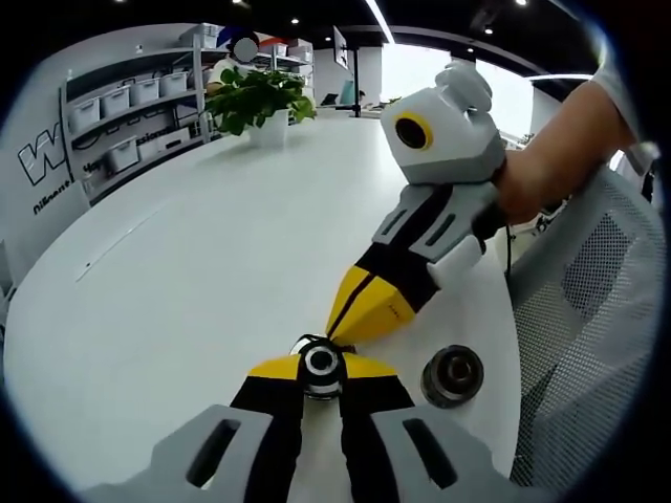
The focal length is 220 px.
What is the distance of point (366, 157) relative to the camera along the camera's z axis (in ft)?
1.703

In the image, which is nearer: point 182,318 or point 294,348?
point 294,348

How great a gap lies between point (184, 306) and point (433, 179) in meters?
0.237

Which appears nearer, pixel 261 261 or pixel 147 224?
pixel 261 261

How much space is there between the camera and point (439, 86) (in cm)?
10.0

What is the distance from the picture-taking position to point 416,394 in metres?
0.118

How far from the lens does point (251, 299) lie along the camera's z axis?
0.601 ft

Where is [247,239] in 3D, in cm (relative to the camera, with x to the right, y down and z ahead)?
(-9.9, -1.8, 25.3)

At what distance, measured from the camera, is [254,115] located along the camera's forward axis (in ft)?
1.863

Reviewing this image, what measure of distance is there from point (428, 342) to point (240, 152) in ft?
2.465

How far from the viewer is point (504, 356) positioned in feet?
0.414

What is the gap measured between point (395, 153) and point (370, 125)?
1.198 m

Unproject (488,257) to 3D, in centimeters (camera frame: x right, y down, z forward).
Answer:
(19.1, 0.3, 22.1)

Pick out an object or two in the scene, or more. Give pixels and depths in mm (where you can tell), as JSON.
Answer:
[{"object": "bare metal wheel", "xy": [451, 375], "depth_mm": 108}, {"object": "mesh chair", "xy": [592, 305]}, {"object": "small metal wheel", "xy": [320, 361], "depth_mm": 124}]

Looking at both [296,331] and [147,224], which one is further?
[147,224]

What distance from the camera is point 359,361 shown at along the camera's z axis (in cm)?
9.9

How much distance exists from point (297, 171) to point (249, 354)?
1.265 feet

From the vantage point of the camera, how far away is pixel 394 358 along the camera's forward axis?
0.458 feet
